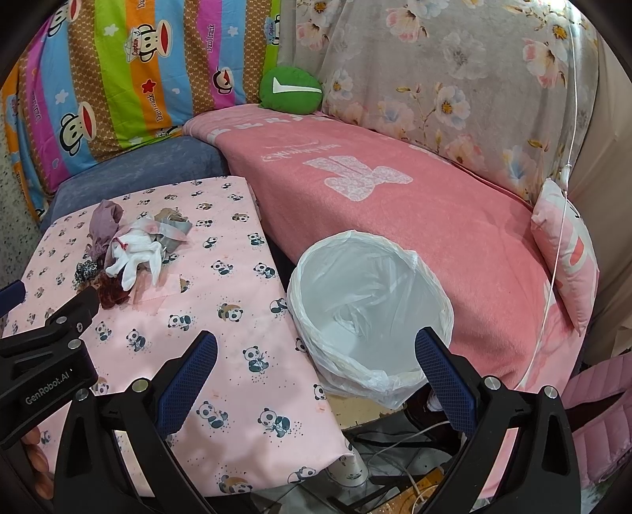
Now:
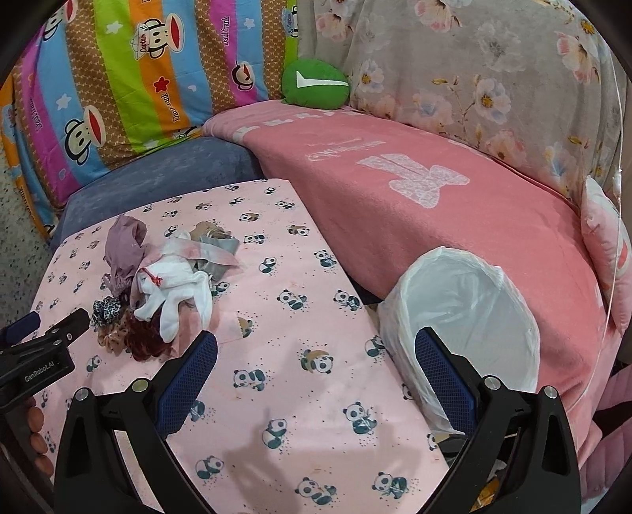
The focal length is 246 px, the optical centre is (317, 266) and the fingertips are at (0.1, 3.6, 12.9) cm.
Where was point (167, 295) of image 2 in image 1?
[130, 257]
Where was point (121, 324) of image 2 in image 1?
[95, 280]
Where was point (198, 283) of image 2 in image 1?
[154, 251]
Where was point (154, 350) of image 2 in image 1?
[116, 298]
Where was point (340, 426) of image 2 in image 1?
[238, 363]
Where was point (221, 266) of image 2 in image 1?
[174, 240]
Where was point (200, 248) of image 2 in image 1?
[159, 226]
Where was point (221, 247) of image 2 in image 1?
[176, 227]
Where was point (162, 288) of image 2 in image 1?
[128, 252]
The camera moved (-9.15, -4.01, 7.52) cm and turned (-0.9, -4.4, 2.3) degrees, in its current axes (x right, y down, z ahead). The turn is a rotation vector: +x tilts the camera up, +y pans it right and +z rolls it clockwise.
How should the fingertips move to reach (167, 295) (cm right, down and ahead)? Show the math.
In image 1: (130, 257)
Lens distortion: too large to triangulate
Depth: about 24.8 cm
Right of the camera: about -17.7 cm
Down from the camera: about 3.4 cm
Offset = (right, down, depth) - fingertips = (-17.7, 3.4, 24.8) - (0.1, 3.6, 12.9) = (-17.8, -0.2, 11.9) cm
If I closed now, would that point be between the fingertips? no
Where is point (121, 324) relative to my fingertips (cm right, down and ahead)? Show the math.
In image 1: (95, 280)
Lens distortion: too large to triangulate
Depth: about 22.7 cm
Right of the camera: about -24.5 cm
Down from the camera: about 7.3 cm
Offset = (right, down, depth) - fingertips = (-24.5, 7.3, 22.7) - (0.1, 3.6, 12.9) = (-24.6, 3.7, 9.8) cm
If I closed now, would that point be between the fingertips? no
